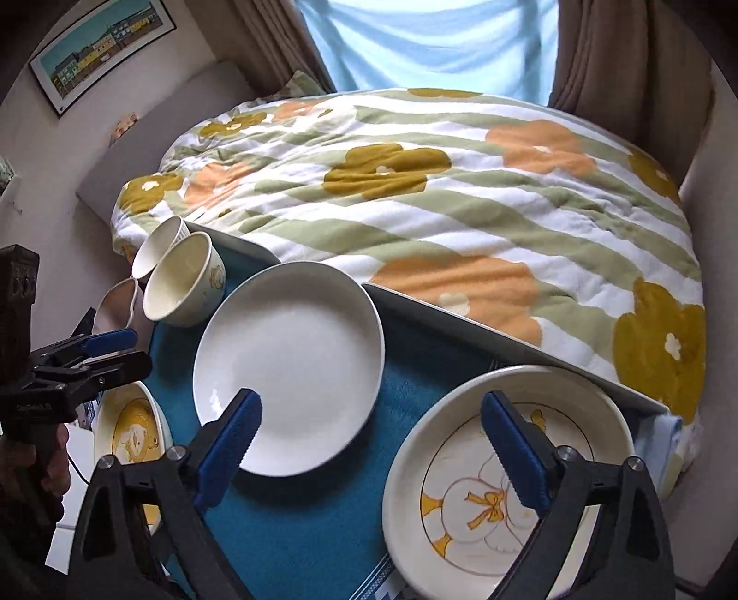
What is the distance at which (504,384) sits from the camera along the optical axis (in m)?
0.168

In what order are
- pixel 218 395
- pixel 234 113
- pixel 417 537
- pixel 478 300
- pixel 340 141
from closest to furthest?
pixel 417 537, pixel 218 395, pixel 478 300, pixel 340 141, pixel 234 113

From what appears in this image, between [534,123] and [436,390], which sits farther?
[534,123]

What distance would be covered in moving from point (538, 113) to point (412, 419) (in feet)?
2.939

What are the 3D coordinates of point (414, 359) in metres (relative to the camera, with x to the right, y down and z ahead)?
(0.035, 0.034, 0.215)

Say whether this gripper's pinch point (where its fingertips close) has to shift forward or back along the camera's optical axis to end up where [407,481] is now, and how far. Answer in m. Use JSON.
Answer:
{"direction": "forward", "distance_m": 0.026}

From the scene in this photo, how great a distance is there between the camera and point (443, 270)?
0.454 m

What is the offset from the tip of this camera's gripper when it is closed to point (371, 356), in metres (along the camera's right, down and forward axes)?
(0.001, -0.008, 0.065)

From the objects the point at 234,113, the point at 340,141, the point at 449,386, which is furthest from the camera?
the point at 234,113

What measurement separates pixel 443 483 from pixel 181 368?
0.961 feet

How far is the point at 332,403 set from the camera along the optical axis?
20.3 centimetres

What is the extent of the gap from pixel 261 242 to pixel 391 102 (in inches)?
26.06

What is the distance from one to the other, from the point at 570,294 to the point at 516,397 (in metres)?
0.329

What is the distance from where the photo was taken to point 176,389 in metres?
0.259

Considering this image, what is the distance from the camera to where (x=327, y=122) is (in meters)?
0.780

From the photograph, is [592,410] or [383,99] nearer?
[592,410]

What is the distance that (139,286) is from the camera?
0.290m

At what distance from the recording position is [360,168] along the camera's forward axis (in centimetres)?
63.1

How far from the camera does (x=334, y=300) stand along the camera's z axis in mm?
234

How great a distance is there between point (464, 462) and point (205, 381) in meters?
0.224

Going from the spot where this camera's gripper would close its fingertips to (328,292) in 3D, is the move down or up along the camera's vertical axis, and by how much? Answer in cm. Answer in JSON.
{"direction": "up", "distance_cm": 5.6}

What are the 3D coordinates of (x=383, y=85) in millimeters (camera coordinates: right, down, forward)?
(70, -1128, 1049)

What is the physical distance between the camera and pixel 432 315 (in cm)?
20.7

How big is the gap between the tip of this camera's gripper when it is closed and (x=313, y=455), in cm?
8.3

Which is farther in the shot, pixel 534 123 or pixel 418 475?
pixel 534 123

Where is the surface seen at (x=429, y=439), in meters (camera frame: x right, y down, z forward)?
(0.038, 0.079, 0.166)

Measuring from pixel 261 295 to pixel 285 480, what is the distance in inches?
6.59
